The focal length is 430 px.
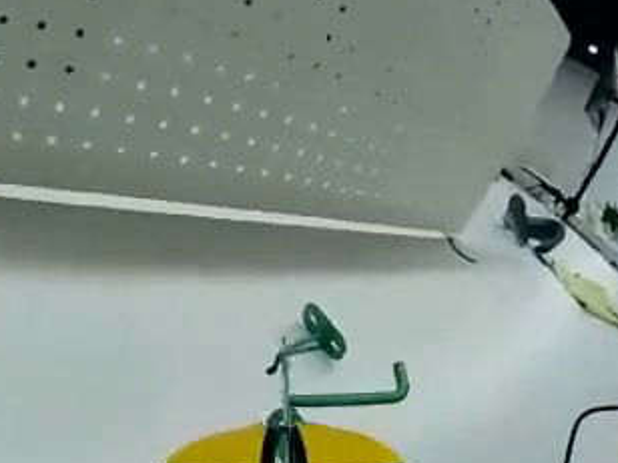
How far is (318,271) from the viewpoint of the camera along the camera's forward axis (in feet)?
1.219

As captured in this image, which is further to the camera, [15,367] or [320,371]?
[320,371]

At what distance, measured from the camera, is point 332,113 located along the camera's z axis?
1.190ft

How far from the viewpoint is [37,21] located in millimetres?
191

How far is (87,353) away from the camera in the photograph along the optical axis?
191mm

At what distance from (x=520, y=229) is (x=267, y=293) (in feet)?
2.456

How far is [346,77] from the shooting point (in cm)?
34.4

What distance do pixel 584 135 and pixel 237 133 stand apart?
531.6cm

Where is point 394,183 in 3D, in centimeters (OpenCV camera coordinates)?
(9.7, -5.4, 47.4)

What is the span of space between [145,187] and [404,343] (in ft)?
0.800

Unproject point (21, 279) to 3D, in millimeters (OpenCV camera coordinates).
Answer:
(-166, 29, 203)

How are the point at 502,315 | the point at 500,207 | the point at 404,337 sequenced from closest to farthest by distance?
1. the point at 404,337
2. the point at 502,315
3. the point at 500,207

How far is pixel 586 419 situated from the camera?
0.369 m

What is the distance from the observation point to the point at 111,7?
0.213 meters

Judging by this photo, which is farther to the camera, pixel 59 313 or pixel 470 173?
pixel 470 173

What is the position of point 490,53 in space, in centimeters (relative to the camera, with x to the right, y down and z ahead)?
(21.0, -20.0, 42.0)

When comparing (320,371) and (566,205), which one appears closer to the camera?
(320,371)

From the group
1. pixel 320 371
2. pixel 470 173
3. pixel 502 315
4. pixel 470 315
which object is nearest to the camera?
pixel 320 371

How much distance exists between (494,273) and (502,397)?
308 millimetres

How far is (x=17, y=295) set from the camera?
7.60 inches

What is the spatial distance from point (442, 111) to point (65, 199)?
1.254 feet

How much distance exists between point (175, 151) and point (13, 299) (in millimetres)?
165

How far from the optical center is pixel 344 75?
1.123ft
